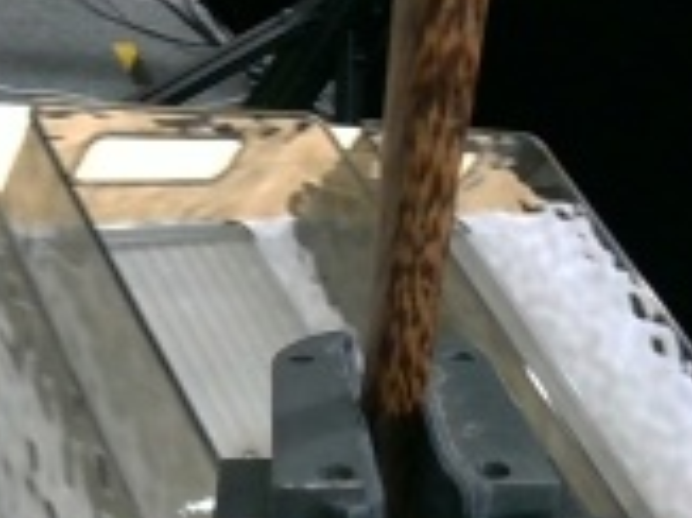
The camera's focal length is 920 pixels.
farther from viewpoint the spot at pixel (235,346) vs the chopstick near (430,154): spot at pixel (235,346)
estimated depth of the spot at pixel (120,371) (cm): 30.0
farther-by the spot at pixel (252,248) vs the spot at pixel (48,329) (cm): 20.0
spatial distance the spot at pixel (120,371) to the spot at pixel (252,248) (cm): 18.1
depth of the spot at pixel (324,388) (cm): 9.7
